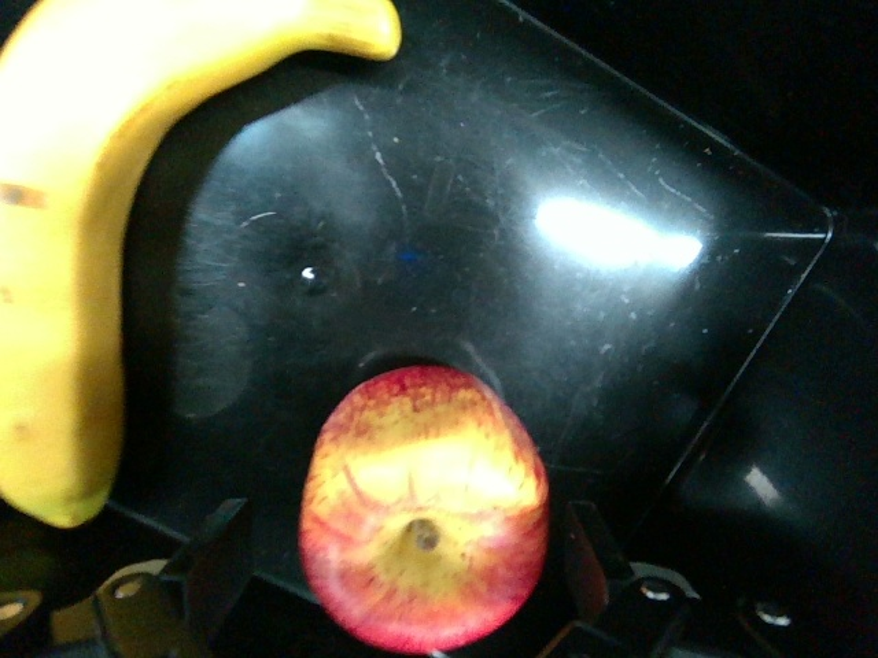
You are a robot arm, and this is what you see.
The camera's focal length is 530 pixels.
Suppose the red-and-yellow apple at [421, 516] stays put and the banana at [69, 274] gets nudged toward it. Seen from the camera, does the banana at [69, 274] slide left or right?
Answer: right
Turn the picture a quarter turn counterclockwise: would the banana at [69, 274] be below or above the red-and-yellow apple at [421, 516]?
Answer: below
